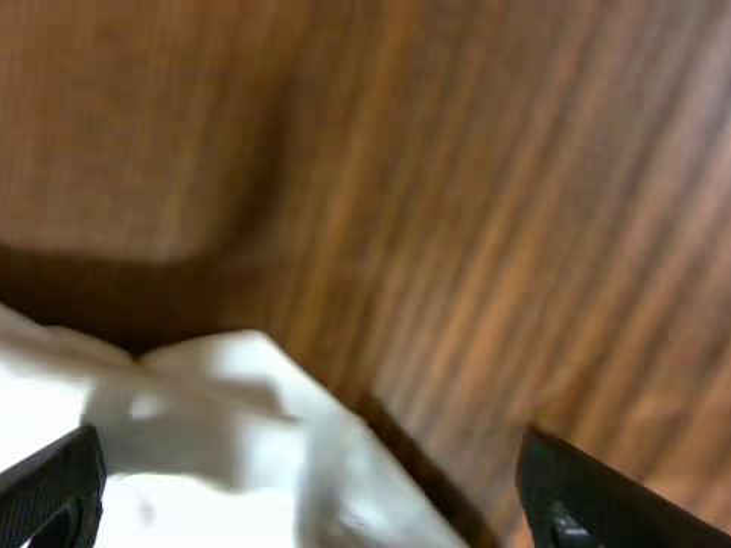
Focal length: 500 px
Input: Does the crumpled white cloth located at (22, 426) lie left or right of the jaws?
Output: Left, no doubt.
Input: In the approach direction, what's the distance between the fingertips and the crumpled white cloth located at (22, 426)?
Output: Around 6 mm to go.
